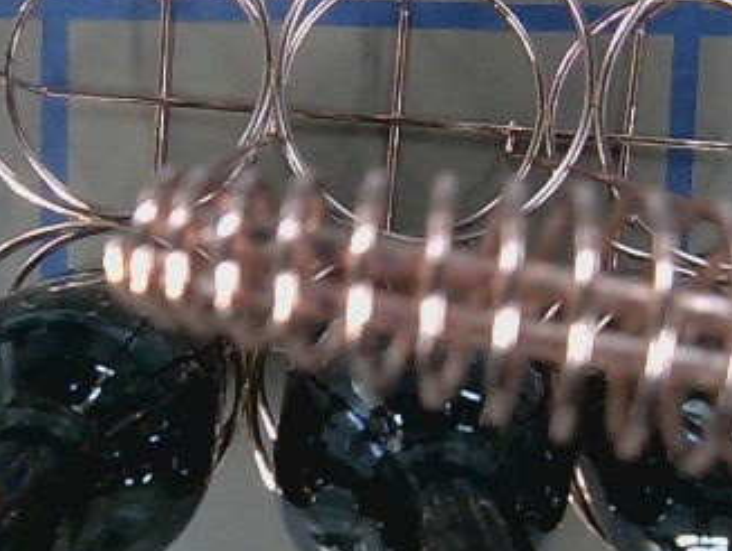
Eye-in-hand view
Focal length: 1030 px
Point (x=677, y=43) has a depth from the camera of 40 centimeters.
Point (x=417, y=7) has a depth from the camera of 39 centimeters.
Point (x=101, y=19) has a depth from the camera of 39 centimeters.
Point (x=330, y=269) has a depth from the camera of 14 centimeters.
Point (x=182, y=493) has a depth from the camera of 23 centimeters.
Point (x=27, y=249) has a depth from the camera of 39 centimeters.
